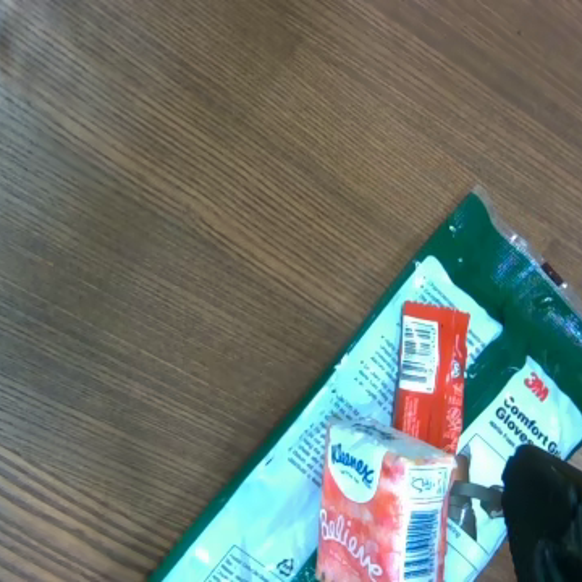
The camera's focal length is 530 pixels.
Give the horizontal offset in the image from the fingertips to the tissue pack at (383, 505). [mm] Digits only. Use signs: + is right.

55

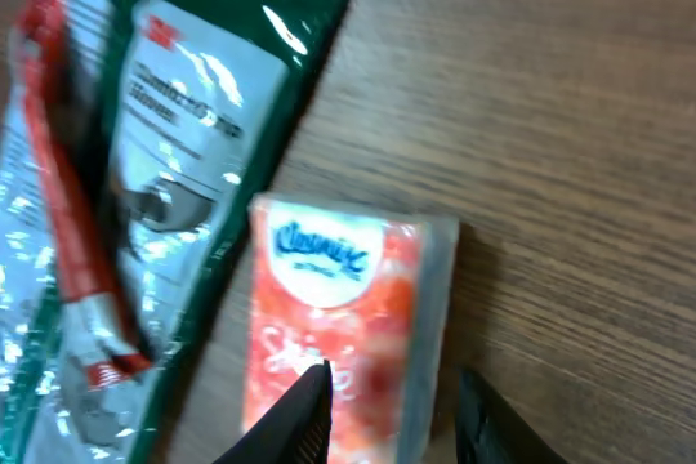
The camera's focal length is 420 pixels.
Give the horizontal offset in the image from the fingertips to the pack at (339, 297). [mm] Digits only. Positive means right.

-14

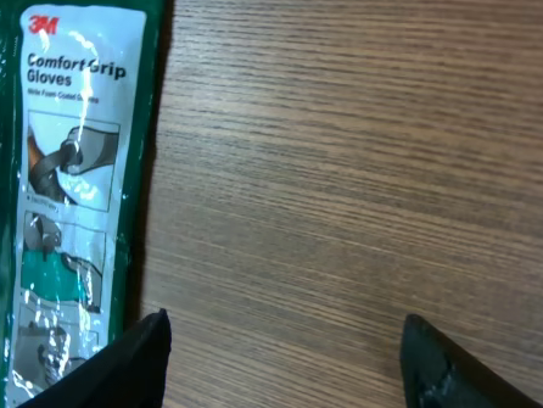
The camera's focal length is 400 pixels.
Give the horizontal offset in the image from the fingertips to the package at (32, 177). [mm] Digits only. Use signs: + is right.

-117

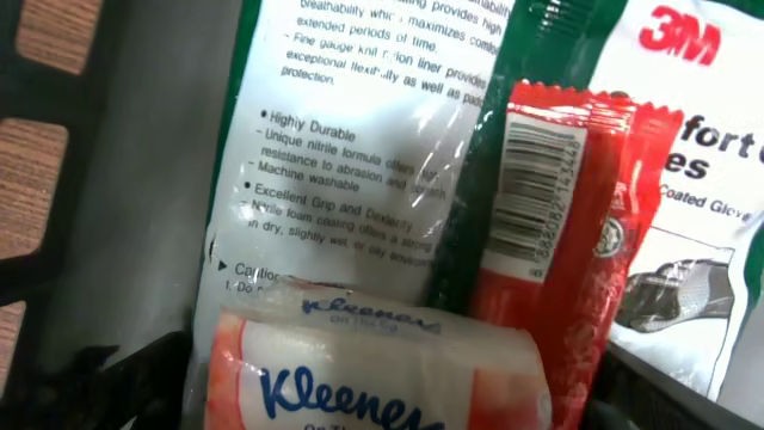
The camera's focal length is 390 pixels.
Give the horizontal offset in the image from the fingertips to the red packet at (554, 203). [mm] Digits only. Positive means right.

31

